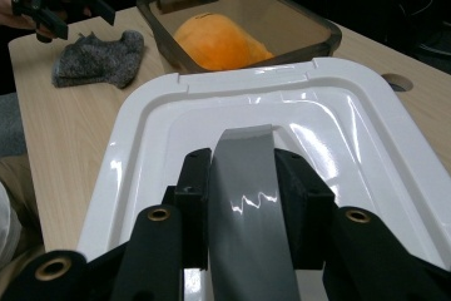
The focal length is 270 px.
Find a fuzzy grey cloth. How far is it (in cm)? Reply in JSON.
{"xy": [94, 60], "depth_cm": 44.4}
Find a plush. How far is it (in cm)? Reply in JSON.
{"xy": [212, 39], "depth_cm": 31.7}
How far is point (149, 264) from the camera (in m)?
0.052
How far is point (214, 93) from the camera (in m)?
0.175
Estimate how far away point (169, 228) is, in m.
0.062
